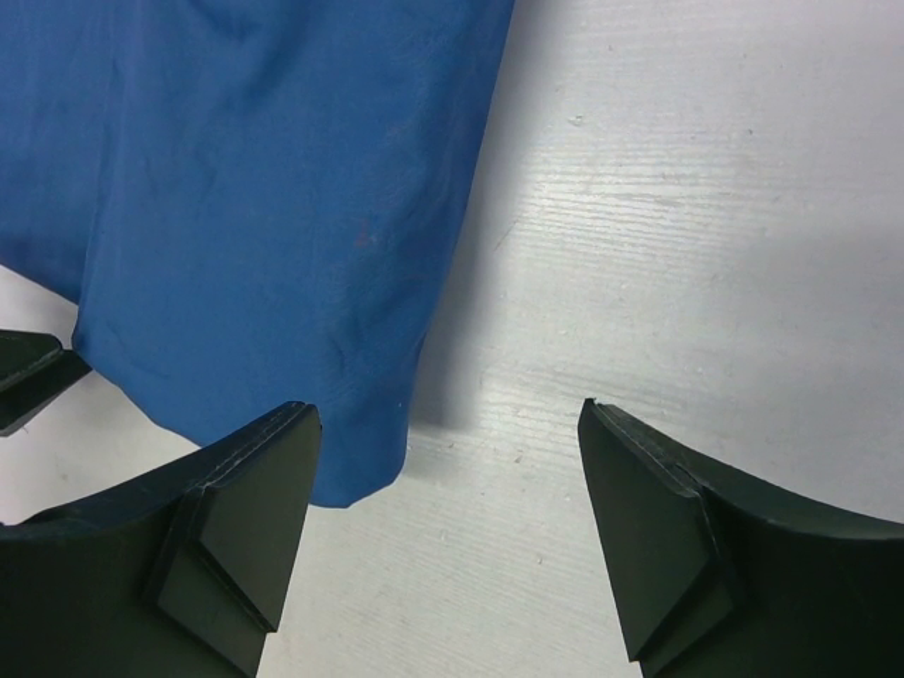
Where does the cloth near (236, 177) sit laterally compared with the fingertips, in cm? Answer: That's 9.5 centimetres left.
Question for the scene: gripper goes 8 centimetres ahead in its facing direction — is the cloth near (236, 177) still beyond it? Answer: Yes.
